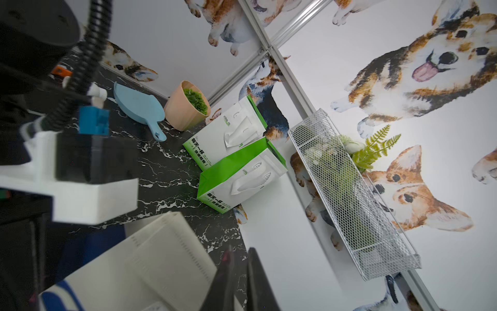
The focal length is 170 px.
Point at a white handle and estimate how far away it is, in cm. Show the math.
Location: (259, 177)
Edge pixels: (234, 195), (270, 168)
Size in pixels = sqrt((270 - 234)^2 + (195 - 168)^2) = 45 px
Real size: about 12.4 cm
Distance = focal length * real size / size in pixels = 170 * 12.4 / 45 = 46.8 cm
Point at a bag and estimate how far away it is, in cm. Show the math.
Location: (237, 177)
Edge pixels: (226, 156), (251, 195)
Size in pixels = sqrt((251 - 226)^2 + (195 - 156)^2) = 46 px
Real size: about 13.6 cm
Distance = focal length * real size / size in pixels = 170 * 13.6 / 46 = 50.3 cm
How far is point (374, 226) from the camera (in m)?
0.38
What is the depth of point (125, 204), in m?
0.10
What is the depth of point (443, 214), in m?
0.42
